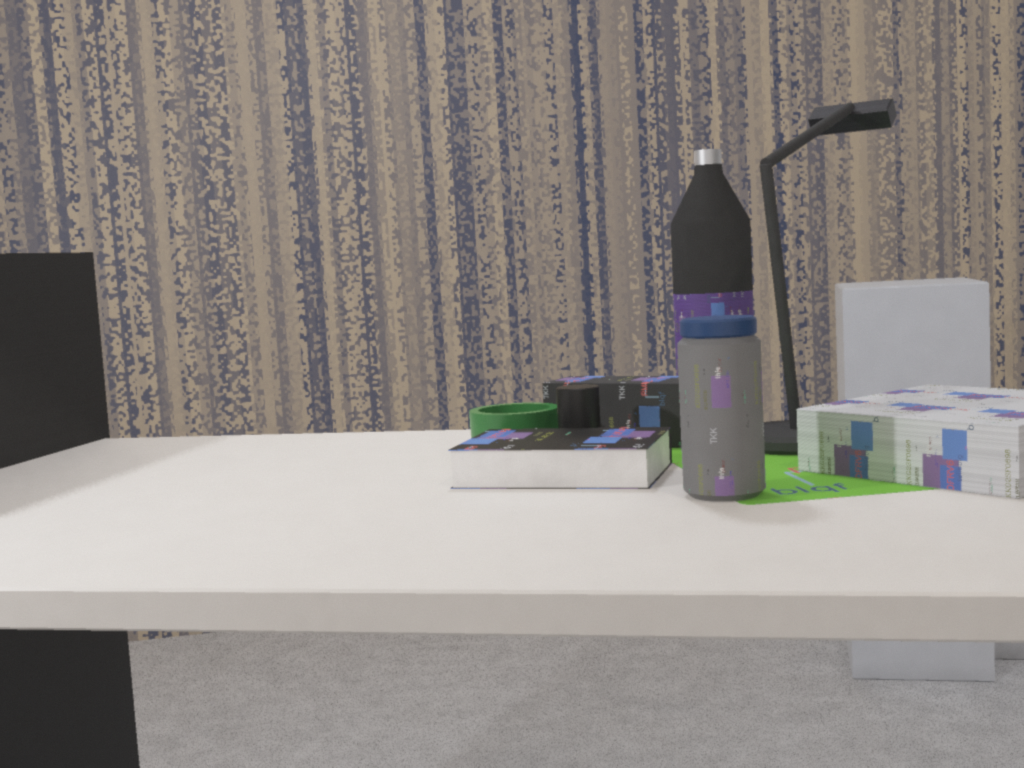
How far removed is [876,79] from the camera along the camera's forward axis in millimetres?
3700

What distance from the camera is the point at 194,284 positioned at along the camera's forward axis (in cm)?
337.1

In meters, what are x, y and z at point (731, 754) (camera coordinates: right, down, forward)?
(0.442, 0.747, 2.440)

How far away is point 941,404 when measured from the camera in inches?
41.77

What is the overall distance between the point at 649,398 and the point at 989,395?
13.07 inches

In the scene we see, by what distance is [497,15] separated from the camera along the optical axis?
11.363ft

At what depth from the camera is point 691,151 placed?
3609mm

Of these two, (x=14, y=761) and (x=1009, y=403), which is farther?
(x=14, y=761)

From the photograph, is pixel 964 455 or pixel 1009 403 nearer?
pixel 964 455

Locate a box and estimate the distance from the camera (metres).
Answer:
(921, 438), 0.988 metres

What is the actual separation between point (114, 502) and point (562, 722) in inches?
67.89

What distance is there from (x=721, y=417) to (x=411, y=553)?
0.276m

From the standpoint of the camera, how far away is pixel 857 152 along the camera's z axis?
12.171ft

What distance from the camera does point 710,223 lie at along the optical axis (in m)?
1.301

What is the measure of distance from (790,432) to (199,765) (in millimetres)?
1790

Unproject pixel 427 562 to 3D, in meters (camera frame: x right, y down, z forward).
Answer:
(-0.058, 0.123, 0.835)

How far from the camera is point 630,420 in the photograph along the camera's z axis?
127.5cm

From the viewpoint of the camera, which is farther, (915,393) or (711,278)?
(711,278)
